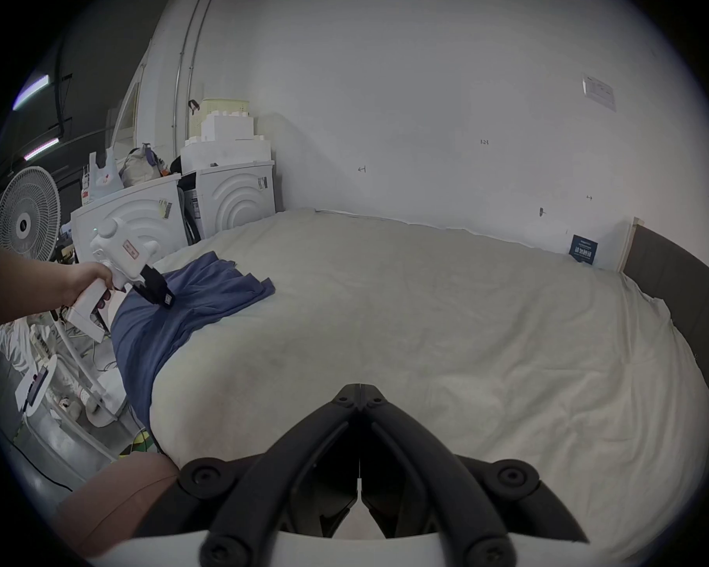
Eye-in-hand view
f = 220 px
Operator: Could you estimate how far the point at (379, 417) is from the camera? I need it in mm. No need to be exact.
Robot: ~75 mm
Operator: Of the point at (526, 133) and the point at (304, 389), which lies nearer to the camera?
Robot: the point at (304, 389)
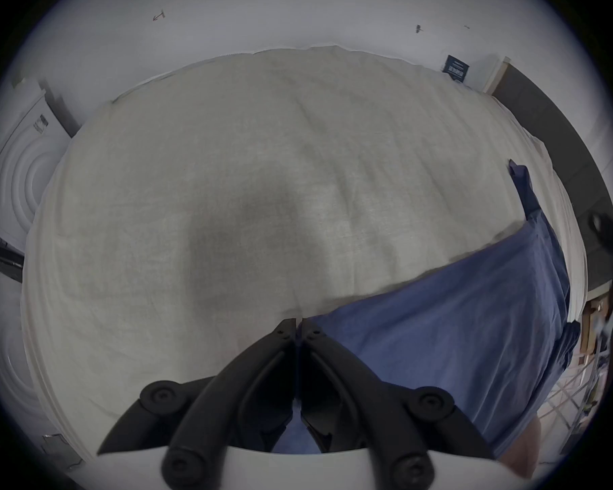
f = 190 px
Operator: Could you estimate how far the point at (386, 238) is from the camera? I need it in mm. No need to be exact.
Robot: ~156 mm
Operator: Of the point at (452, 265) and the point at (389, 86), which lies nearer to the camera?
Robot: the point at (452, 265)
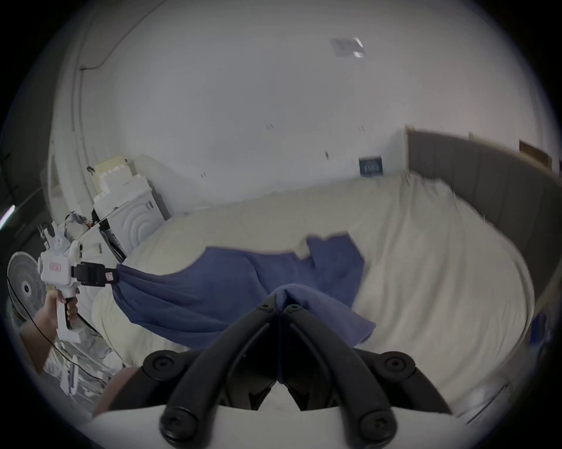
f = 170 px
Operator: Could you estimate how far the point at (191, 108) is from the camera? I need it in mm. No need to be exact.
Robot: ~971 mm
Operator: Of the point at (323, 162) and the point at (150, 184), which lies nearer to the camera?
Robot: the point at (323, 162)
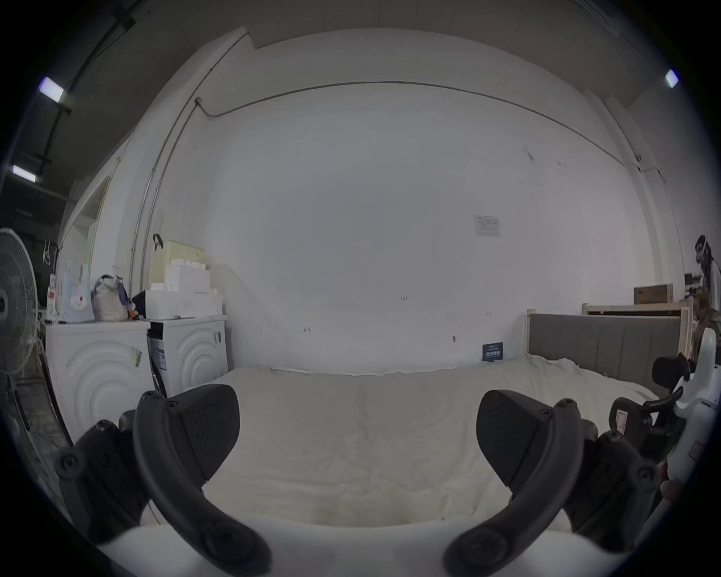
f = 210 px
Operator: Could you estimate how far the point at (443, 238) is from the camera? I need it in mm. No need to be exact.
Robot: ~1371 mm
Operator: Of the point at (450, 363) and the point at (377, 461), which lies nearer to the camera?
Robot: the point at (377, 461)
